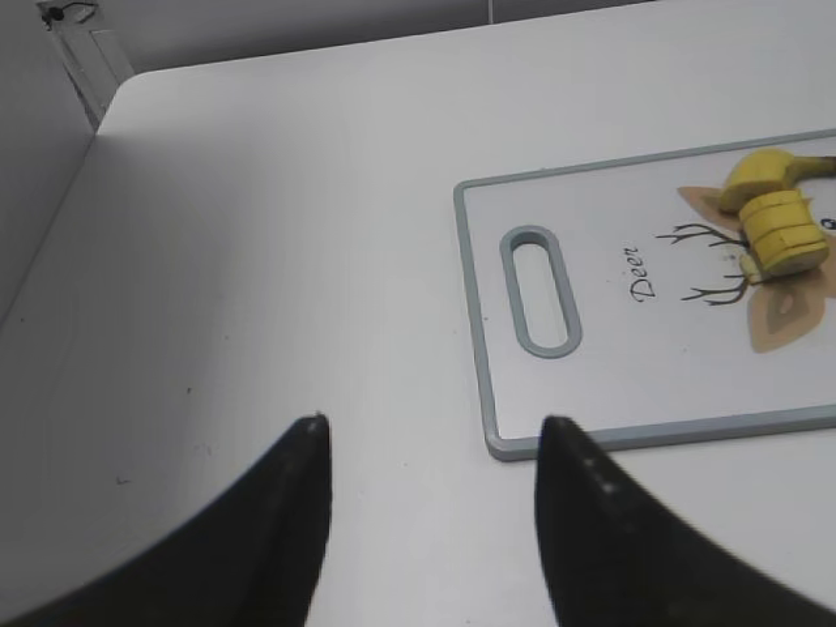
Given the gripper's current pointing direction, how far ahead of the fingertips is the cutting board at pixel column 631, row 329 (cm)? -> Still 26 cm.
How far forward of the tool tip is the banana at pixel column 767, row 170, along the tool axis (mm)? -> Approx. 318 mm.
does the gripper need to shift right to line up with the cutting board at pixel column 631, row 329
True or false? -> true
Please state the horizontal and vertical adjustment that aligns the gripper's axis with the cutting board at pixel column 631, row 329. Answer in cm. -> Shift 12 cm to the right and 8 cm down.
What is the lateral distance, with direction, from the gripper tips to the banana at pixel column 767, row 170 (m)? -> Best guess: 0.22 m to the right.
